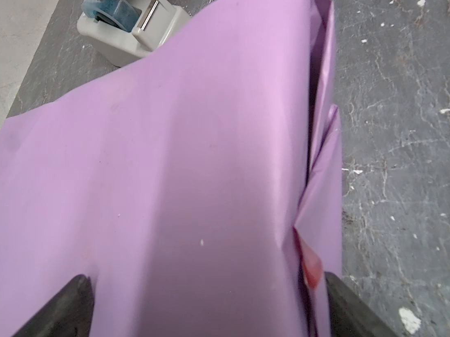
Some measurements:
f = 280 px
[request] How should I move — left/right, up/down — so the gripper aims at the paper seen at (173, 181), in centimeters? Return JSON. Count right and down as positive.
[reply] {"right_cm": -0.9, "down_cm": -3.5}
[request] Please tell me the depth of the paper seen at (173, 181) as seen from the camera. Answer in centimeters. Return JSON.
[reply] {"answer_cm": 9.0}
